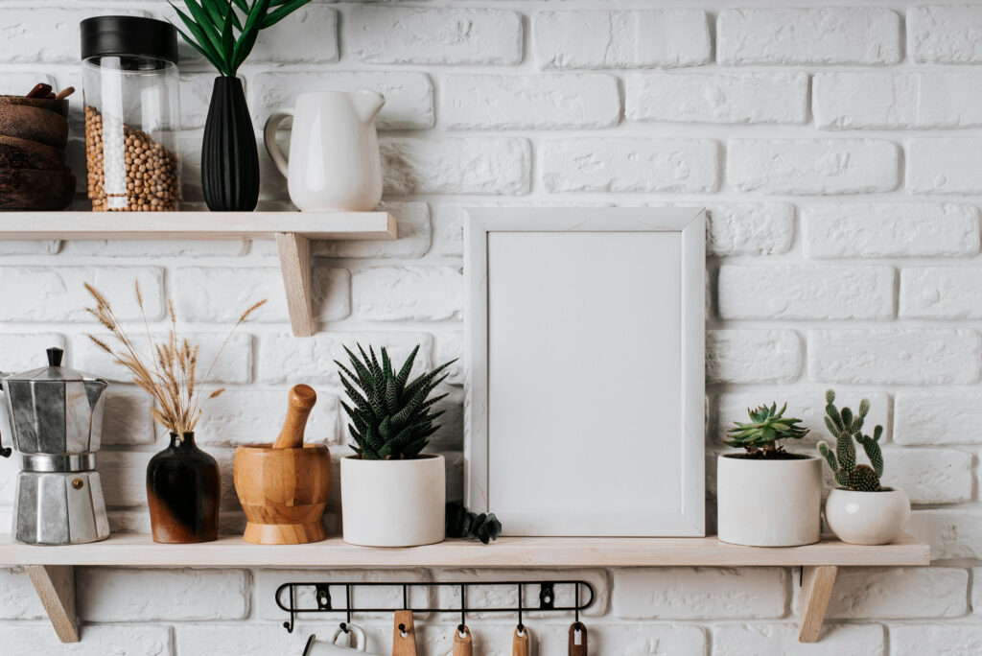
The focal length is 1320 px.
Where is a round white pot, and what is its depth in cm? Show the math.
Position in the image: (769, 501)
Opposite edges: (717, 499), (821, 503)
Size in pixels = √((821 − 717)² + (503 − 499)²) = 104 px
Physical size ≈ 10.3 cm
Depth = focal length × physical size / size in pixels = 1320 × 10.3 / 104 = 130.7 cm
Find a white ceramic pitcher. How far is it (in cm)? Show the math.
Position in the image: (331, 151)
Opposite edges: (325, 91), (336, 210)
Size in pixels = √((336 − 325)² + (210 − 91)²) = 120 px
Physical size ≈ 11.9 cm
Depth = focal length × physical size / size in pixels = 1320 × 11.9 / 120 = 130.9 cm
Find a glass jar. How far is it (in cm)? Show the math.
Position in the image: (131, 114)
Opposite edges: (126, 15), (135, 210)
Size in pixels = √((135 − 126)² + (210 − 15)²) = 195 px
Physical size ≈ 19.5 cm
Depth = focal length × physical size / size in pixels = 1320 × 19.5 / 195 = 132.0 cm
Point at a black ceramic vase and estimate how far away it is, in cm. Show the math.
Position in the image: (229, 151)
Opposite edges: (226, 77), (231, 211)
Size in pixels = √((231 − 226)² + (211 − 77)²) = 134 px
Physical size ≈ 13.5 cm
Depth = focal length × physical size / size in pixels = 1320 × 13.5 / 134 = 133.0 cm
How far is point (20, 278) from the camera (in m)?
1.399
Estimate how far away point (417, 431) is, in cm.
132.5
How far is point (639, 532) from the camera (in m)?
1.372
